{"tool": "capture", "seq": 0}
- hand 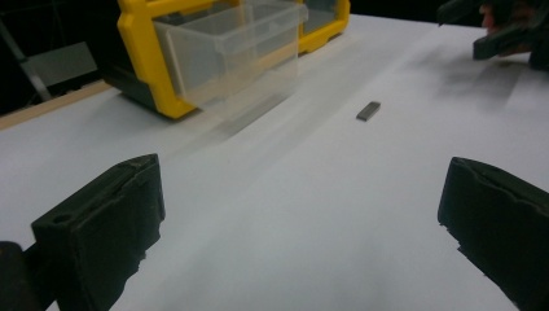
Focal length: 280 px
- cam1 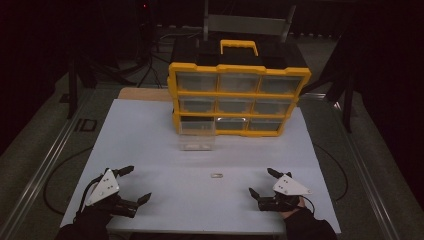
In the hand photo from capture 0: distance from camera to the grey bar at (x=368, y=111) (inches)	12
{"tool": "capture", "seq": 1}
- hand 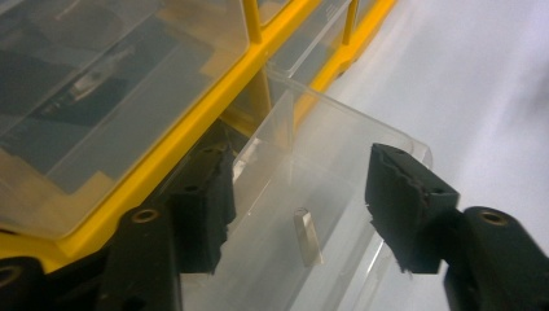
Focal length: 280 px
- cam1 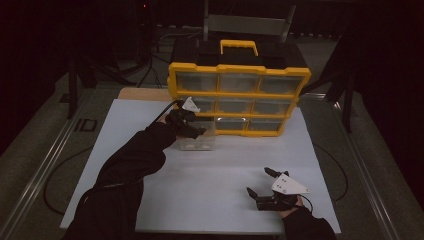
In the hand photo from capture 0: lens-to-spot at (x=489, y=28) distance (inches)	14
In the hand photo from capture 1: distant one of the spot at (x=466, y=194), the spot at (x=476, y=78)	spot at (x=476, y=78)
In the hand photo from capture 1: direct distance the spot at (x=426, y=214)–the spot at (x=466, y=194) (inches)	7
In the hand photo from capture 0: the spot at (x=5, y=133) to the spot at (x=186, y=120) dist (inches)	9
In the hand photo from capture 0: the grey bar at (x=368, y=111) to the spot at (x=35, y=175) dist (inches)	13
